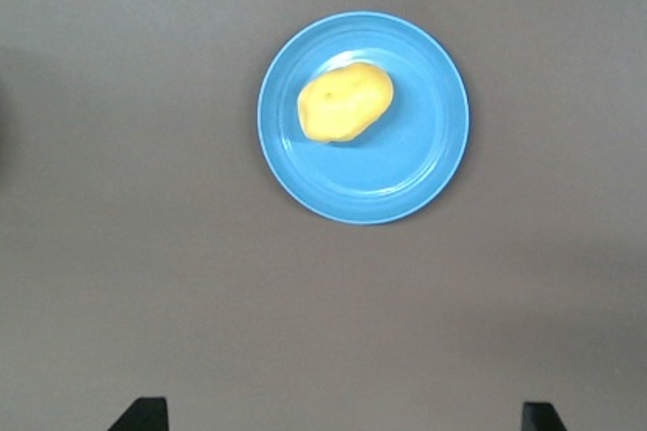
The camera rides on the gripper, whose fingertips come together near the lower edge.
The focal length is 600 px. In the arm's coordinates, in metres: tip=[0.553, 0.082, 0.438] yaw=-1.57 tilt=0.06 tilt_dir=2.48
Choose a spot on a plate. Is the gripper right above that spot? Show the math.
Plate: at (374, 179)
Spot straight below the gripper: (392, 183)
Offset right in the picture ≈ -0.017 m
Offset up in the picture ≈ 0.004 m
Picture right, in the arm's axes = (cos(yaw), sin(yaw)) = (cos(-1.57), sin(-1.57)) = (0.001, -1.000)
Picture up, in the arm's axes = (-sin(yaw), cos(yaw)) = (1.000, 0.001)
Move = offset right × picture right + offset up × picture up = -0.017 × (0.001, -1.000) + 0.004 × (1.000, 0.001) = (0.004, 0.017) m
New position = tip + move = (0.553, 0.082) + (0.004, 0.017) = (0.557, 0.099) m
Length of the move = √(0.004² + 0.017²) = 0.017 m
Lined up (within 0.02 m)? 0.017 < 0.02, so yes
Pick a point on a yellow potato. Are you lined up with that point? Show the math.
Yellow potato: at (343, 99)
Spot straight below the gripper: (392, 183)
Offset right in the picture ≈ -0.041 m
Offset up in the picture ≈ 0.082 m
Picture right, in the arm's axes = (cos(yaw), sin(yaw)) = (cos(-1.57), sin(-1.57)) = (0.001, -1.000)
Picture up, in the arm's axes = (-sin(yaw), cos(yaw)) = (1.000, 0.001)
Move = offset right × picture right + offset up × picture up = -0.041 × (0.001, -1.000) + 0.082 × (1.000, 0.001) = (0.082, 0.041) m
New position = tip + move = (0.553, 0.082) + (0.082, 0.041) = (0.635, 0.123) m
Length of the move = √(0.082² + 0.041²) = 0.092 m
Lined up (within 0.02 m)? 0.092 ≥ 0.02, so no
